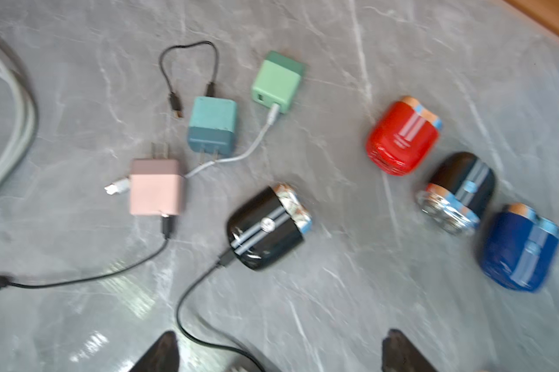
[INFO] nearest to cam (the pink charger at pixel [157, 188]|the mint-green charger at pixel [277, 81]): pink charger
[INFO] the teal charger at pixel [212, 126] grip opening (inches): 1.7
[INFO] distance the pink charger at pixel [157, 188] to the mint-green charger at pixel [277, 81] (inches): 5.7
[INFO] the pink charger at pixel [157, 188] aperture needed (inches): 1.7
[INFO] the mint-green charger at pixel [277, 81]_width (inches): 1.6
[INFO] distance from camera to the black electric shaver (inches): 9.6
